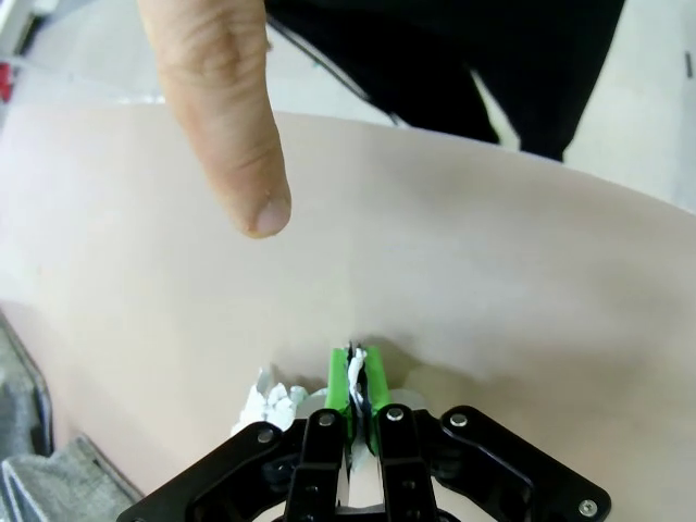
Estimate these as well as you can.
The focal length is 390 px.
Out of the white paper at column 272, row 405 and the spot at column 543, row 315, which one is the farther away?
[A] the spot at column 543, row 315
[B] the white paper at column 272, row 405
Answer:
B
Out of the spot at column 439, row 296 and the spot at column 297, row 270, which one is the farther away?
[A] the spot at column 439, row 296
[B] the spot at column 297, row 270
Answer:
B
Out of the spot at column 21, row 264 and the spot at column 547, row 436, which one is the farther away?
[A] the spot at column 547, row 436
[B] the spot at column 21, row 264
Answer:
B
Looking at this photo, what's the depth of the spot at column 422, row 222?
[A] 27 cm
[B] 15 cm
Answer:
B
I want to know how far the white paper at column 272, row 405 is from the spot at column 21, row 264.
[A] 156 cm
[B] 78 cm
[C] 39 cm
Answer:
C
